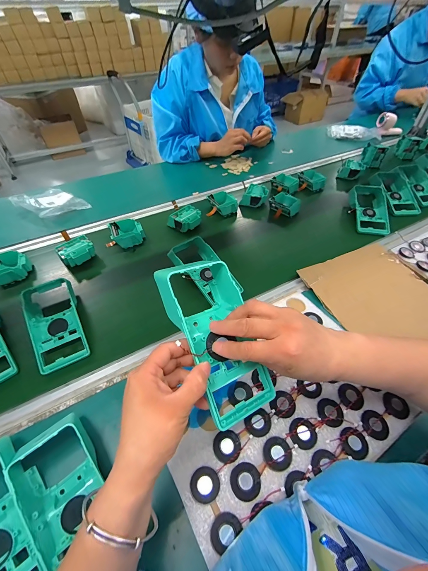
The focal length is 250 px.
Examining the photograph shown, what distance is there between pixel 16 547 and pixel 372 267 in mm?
747

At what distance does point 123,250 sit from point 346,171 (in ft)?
2.67

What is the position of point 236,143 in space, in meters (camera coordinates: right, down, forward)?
(0.079, -0.508, 0.897)

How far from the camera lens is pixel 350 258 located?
0.59 metres

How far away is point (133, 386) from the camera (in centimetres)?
22.0

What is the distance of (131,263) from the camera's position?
627mm

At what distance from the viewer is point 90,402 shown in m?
0.40

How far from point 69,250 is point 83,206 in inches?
9.66

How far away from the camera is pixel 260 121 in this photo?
1.10 m

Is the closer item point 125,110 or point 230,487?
point 230,487

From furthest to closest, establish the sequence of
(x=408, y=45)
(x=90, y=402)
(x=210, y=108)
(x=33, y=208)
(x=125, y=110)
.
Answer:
1. (x=125, y=110)
2. (x=408, y=45)
3. (x=210, y=108)
4. (x=33, y=208)
5. (x=90, y=402)

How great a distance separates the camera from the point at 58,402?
401 millimetres

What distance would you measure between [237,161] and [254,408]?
934mm

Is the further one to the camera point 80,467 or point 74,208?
point 74,208

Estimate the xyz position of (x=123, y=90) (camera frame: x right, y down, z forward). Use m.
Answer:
(-0.791, -1.703, 2.192)

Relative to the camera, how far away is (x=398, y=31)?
131.8 cm

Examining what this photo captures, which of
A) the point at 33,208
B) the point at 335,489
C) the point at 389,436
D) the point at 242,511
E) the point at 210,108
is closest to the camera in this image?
the point at 335,489

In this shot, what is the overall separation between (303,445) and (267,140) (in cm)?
101.5

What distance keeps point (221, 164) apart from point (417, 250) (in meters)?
0.71

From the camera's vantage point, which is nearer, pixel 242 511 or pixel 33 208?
pixel 242 511

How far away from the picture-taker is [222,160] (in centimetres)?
100.3

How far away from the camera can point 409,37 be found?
1.30m

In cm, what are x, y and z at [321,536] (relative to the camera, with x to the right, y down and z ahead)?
(9.1, 21.2, 21.2)
